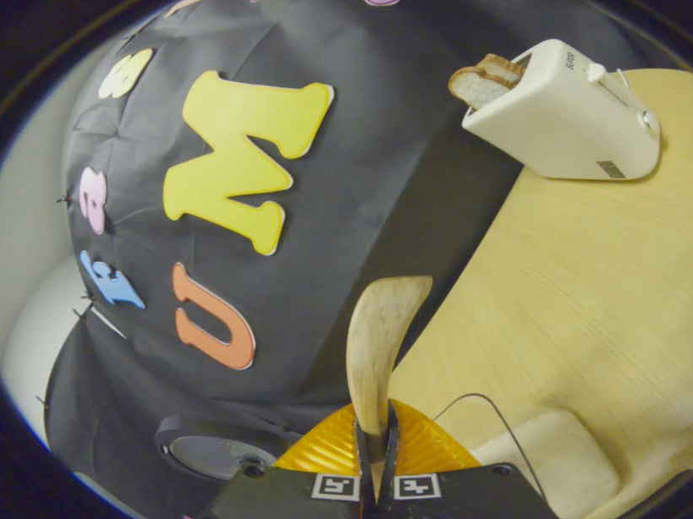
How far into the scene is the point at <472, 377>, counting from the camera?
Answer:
34.8 centimeters.
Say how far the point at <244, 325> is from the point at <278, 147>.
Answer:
50.8 centimeters.
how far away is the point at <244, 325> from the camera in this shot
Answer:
69.6 centimeters.
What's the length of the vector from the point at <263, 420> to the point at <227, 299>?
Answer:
72.4 centimeters.
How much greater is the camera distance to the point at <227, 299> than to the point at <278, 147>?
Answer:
20.9 centimeters.
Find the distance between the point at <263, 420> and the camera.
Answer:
96.9 centimeters.
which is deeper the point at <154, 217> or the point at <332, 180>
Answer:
The point at <154, 217>.
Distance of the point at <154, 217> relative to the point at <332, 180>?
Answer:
47.9 centimeters.
